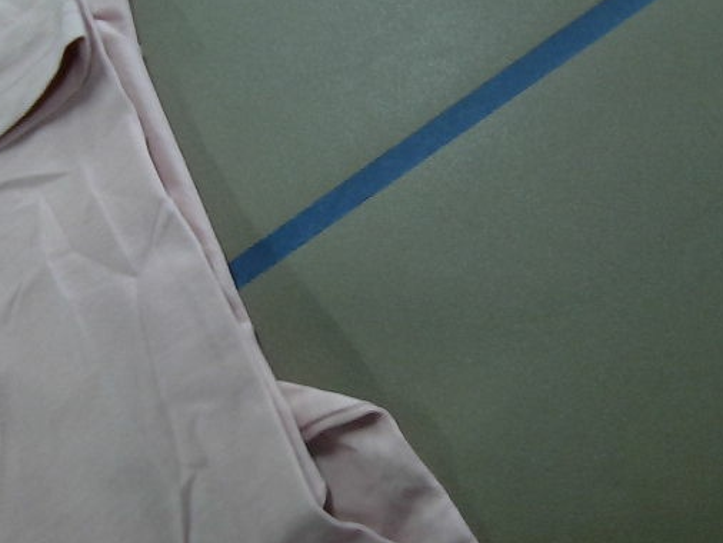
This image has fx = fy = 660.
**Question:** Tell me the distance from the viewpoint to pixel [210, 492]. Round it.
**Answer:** About 19 cm

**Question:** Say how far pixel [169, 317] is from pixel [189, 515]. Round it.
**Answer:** About 6 cm

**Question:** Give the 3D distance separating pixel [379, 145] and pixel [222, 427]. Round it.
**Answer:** About 10 cm

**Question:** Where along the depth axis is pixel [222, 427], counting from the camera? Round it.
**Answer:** About 19 cm

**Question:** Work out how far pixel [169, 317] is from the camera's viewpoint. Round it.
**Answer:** About 20 cm

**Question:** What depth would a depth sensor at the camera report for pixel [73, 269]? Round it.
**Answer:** About 22 cm

